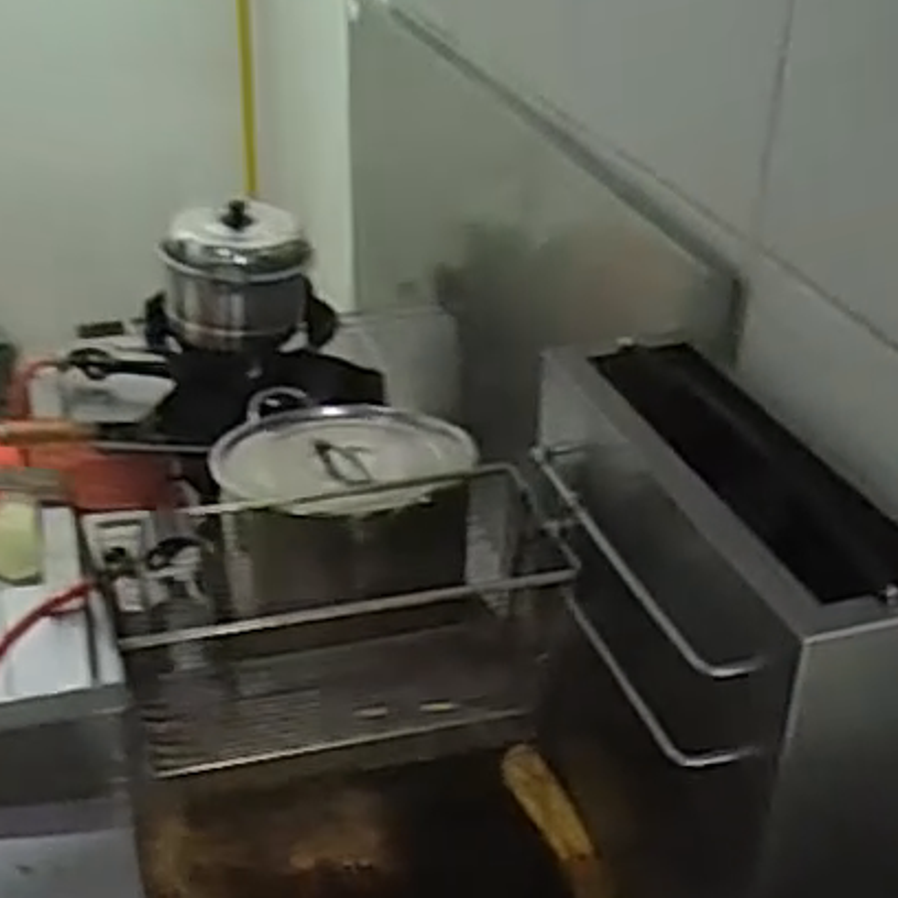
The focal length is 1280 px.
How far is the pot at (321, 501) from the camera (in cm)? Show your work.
Edges: (207, 460), (478, 460)
True size ≈ 27.2 cm
Size in pixels = 478 - 207 = 271 px
Depth = focal length * true size / size in pixels = 1280 * 27.2 / 271 = 128.5 cm
